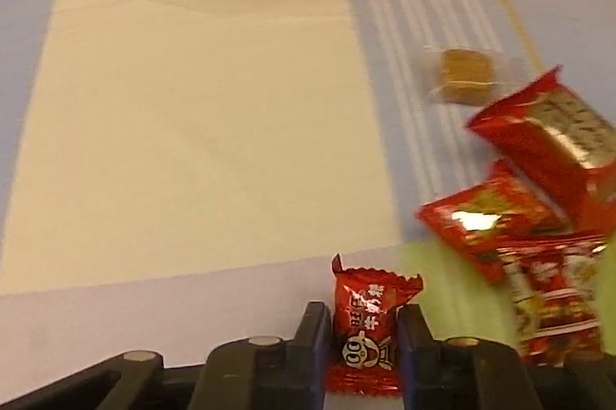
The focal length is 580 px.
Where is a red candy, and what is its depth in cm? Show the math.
Position in the image: (370, 299)
Endpoints: (352, 391), (378, 269)
Size in pixels = √((378 − 352)² + (391 − 269)²) = 125 px
Real size ≈ 3.5 cm
Distance from the camera = focal length × real size ÷ size in pixels = 580 × 3.5 ÷ 125 = 16.2 cm
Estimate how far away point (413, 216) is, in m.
0.199
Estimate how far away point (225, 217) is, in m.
0.195
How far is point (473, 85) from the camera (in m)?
0.221
